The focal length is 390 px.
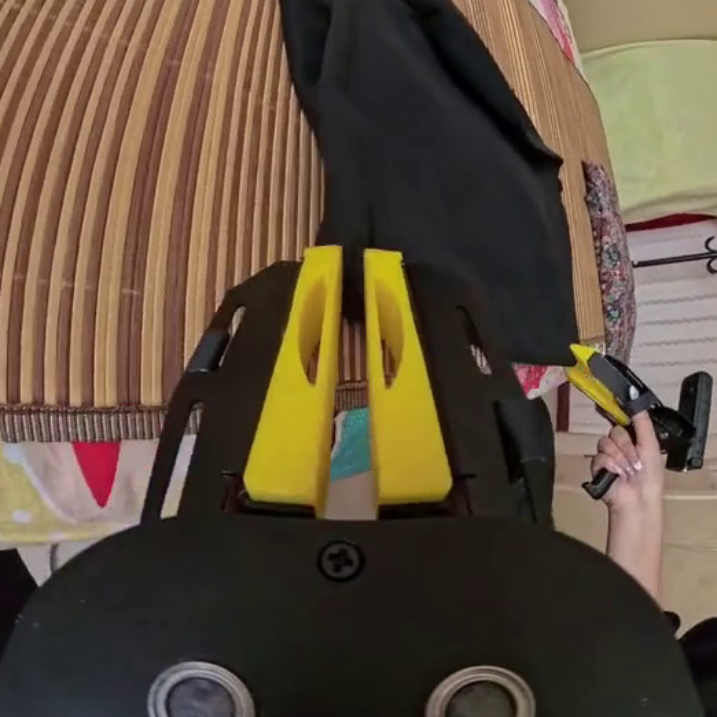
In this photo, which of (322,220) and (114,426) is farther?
(322,220)

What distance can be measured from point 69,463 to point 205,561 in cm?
9.8

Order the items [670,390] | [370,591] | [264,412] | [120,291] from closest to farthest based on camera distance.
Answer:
[370,591]
[264,412]
[120,291]
[670,390]

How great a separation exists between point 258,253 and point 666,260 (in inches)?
91.15

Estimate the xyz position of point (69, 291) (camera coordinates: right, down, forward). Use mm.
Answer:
(-94, -16, 104)

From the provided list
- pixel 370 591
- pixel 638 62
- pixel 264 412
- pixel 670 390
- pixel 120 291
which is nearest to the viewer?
pixel 370 591

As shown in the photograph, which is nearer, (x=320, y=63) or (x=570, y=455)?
(x=320, y=63)

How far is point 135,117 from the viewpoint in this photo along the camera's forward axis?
110 mm

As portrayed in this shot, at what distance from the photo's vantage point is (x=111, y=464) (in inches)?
4.95

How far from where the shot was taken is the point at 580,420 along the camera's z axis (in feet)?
7.784

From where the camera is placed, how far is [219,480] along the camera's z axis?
6.9cm

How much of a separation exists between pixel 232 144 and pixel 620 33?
232.2cm

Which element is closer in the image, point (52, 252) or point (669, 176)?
point (52, 252)

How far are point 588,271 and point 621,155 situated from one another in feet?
4.657

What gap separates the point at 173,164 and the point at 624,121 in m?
2.205

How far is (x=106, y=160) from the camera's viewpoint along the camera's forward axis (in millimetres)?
106

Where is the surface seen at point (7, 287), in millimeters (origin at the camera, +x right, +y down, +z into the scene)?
(-108, -14, 89)

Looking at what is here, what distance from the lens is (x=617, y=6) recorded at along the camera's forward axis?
3.435 feet

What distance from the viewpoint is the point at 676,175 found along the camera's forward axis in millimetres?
1348

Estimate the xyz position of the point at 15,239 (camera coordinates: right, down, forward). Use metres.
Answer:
(-0.108, -0.030, 0.089)

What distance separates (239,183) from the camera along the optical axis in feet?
0.483

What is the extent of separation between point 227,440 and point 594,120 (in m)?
1.273

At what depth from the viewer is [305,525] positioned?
0.058 m
